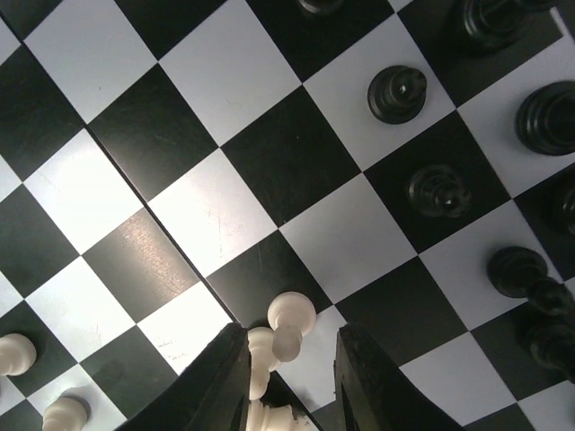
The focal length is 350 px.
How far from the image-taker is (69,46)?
108 millimetres

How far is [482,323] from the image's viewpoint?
0.369 feet

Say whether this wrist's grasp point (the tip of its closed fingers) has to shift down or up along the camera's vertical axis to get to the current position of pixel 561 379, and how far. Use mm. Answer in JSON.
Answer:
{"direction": "down", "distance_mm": 20}

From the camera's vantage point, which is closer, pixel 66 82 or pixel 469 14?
pixel 469 14

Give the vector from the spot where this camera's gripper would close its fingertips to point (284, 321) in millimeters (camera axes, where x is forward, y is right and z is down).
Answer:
(12, -2, -1)

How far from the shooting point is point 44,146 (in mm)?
117

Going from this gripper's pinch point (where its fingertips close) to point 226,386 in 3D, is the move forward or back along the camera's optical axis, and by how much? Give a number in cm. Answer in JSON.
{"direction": "back", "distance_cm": 3.3}

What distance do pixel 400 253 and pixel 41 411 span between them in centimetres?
15.5

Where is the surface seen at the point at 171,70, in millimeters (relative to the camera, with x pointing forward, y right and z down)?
(106, -36, -44)

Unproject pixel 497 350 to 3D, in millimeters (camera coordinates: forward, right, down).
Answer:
(114, 69, 45)

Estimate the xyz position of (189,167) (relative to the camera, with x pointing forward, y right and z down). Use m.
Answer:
(0.112, -0.032, -0.015)

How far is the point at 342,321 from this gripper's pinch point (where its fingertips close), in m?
0.028

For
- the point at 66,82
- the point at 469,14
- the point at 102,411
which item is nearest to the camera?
the point at 469,14

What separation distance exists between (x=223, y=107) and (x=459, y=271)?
8.9 cm

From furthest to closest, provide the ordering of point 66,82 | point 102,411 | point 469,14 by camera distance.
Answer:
point 102,411, point 66,82, point 469,14

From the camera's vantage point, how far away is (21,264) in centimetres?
12.8

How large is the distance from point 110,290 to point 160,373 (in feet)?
0.120

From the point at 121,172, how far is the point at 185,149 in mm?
24

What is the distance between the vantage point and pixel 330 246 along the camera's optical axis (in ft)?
0.369

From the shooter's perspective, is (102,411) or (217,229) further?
(102,411)

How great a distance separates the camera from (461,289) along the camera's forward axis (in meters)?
0.111

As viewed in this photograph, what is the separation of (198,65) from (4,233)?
0.093 m

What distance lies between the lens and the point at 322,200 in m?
0.110

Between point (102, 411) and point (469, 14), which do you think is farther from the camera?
point (102, 411)

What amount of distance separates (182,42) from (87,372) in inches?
4.93

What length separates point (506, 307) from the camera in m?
0.110

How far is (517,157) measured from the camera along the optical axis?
100 millimetres
